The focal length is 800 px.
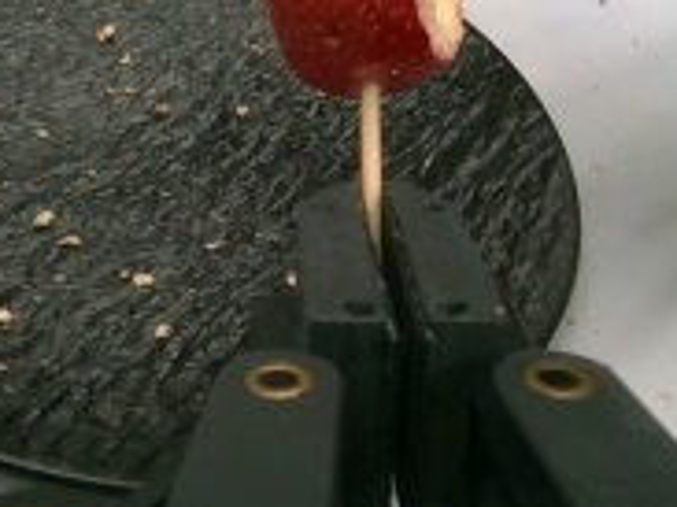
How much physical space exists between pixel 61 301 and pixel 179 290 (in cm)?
2.7

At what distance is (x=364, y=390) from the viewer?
0.263 ft

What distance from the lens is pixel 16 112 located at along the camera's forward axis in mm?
209

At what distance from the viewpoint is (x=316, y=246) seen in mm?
92

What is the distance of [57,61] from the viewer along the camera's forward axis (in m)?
0.226

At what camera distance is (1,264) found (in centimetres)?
17.6

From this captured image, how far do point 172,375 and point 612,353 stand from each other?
11.7cm

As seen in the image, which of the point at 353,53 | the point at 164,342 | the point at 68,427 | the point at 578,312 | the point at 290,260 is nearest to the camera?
the point at 353,53

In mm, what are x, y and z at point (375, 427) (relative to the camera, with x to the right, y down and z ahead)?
(3, 17, 81)

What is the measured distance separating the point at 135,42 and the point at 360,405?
0.621 ft

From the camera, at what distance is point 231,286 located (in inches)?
7.47

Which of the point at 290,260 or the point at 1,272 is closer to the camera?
the point at 1,272

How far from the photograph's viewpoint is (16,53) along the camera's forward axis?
22.2 cm

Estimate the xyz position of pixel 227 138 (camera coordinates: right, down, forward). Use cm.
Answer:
(-3.2, -3.3, 22.4)

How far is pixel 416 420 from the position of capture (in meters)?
0.081

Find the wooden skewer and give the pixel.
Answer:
[368,160]

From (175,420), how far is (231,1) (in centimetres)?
15.5

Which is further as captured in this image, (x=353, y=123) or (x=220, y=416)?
(x=353, y=123)
